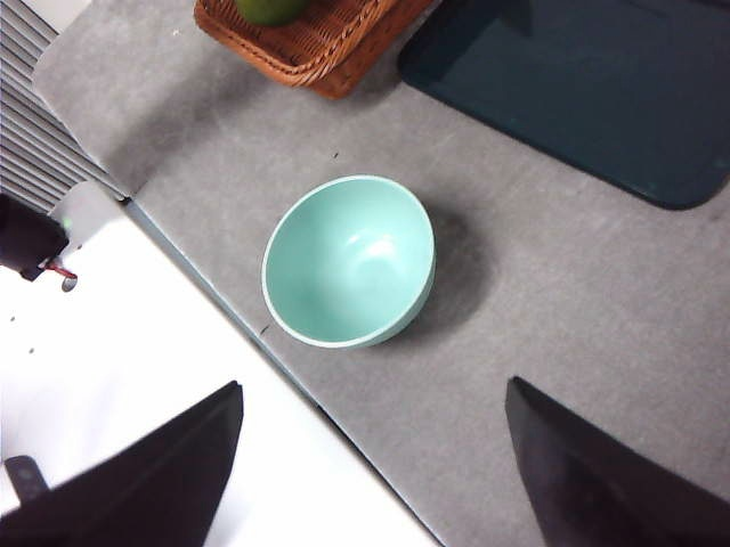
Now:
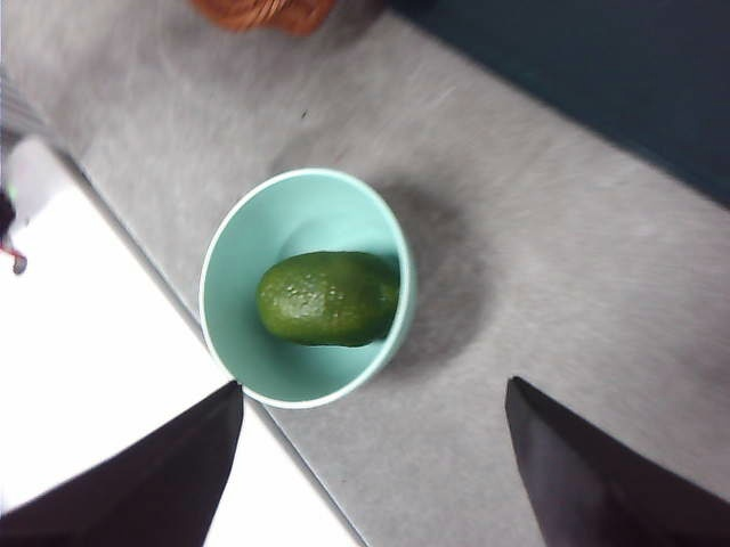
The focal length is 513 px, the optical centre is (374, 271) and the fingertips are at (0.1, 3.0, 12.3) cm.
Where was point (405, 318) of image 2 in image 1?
[426, 284]
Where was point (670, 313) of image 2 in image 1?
[619, 278]
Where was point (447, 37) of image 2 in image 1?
[447, 101]
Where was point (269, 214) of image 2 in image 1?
[317, 216]
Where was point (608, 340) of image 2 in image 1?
[575, 300]
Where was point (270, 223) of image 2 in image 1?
[317, 225]
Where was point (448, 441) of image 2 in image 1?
[457, 388]
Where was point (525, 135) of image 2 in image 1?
[508, 163]
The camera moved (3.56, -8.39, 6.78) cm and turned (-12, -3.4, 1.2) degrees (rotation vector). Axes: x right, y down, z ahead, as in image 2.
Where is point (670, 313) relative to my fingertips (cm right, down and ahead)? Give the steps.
Match in image 1: (619, 278)
Lens distortion: small
With the camera's turn undone = (619, 278) rotated by (12, 3.4, -1.2) degrees = (662, 162)
Parallax in y = 162 - 313 = -151 px
Pixels from centre = 162 - 271 = -109 px
Depth = (focal length * move down - pixels from centre * move ahead) / parallax = (513 * (-8.39) - (-109) * 6.78) / (-151) = (-4304.07 - (-739.02)) / (-151) = -3565.05 / (-151) = 23.6 cm
Right of the camera = (x - centre x) * depth / focal length = (670 - 374) * 23.6 / 513 = 13.6 cm
Down from the camera = (y - centre y) * depth / focal length = (313 - 271) * 23.6 / 513 = 1.9 cm
Offset = (right, down, depth) - fingertips = (13.6, 1.9, 23.6) - (0.1, 3.0, 12.3) = (13.5, -1.1, 11.3) cm
Between the fingers? no
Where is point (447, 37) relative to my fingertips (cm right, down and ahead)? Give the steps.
Match in image 1: (447, 101)
Lens distortion: small
With the camera's turn undone = (447, 101) rotated by (12, 3.4, -1.2) degrees = (482, -34)
Parallax in y = -34 - 37 = -71 px
Pixels from centre = -34 - 271 = -305 px
Depth = (focal length * move down - pixels from centre * move ahead) / parallax = (513 * (-8.39) - (-305) * 6.78) / (-71) = (-4304.07 - (-2067.9)) / (-71) = -2236.17 / (-71) = 31.5 cm
Right of the camera = (x - centre x) * depth / focal length = (447 - 374) * 31.5 / 513 = 4.5 cm
Down from the camera = (y - centre y) * depth / focal length = (37 - 271) * 31.5 / 513 = -14.4 cm
Offset = (right, down, depth) - fingertips = (4.5, -14.4, 31.5) - (0.1, 3.0, 12.3) = (4.4, -17.4, 19.2) cm
Between the fingers? no
